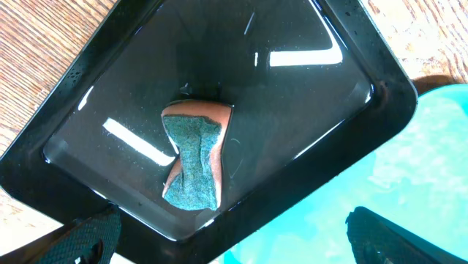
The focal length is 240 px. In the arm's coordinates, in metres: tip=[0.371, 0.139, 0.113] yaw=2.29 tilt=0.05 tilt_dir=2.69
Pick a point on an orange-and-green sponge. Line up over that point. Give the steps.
Orange-and-green sponge: pixel (194, 155)
Spot straight below the gripper: (228, 123)
Error right in the image ≈ -0.027 m
Error up in the image ≈ -0.023 m
Image right, in the arm's axes = (cos(yaw), sin(yaw)) = (cos(2.29), sin(2.29)) = (-0.659, 0.752)
Image up, in the arm's axes = (-sin(yaw), cos(yaw)) = (-0.752, -0.659)
Move = error right × image right + error up × image up = -0.027 × (-0.659, 0.752) + (-0.023) × (-0.752, -0.659) = (0.035, -0.005) m
New position = tip + move = (0.371, 0.139) + (0.035, -0.005) = (0.406, 0.134) m
Distance to move = √(0.035² + (-0.005)²) = 0.035 m
Lined up before the move (within 0.02 m)? 0.035 ≥ 0.02, so no
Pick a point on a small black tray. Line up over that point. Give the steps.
Small black tray: pixel (147, 44)
Spot straight below the gripper: (228, 123)
Error right in the image ≈ -0.060 m
Error up in the image ≈ 0.056 m
Image right, in the arm's axes = (cos(yaw), sin(yaw)) = (cos(2.29), sin(2.29)) = (-0.659, 0.752)
Image up, in the arm's axes = (-sin(yaw), cos(yaw)) = (-0.752, -0.659)
Move = error right × image right + error up × image up = -0.060 × (-0.659, 0.752) + 0.056 × (-0.752, -0.659) = (-0.003, -0.082) m
New position = tip + move = (0.371, 0.139) + (-0.003, -0.082) = (0.368, 0.057) m
Distance to move = √((-0.003)² + (-0.082)²) = 0.082 m
Lined up before the move (within 0.02 m)? 0.082 ≥ 0.02, so no
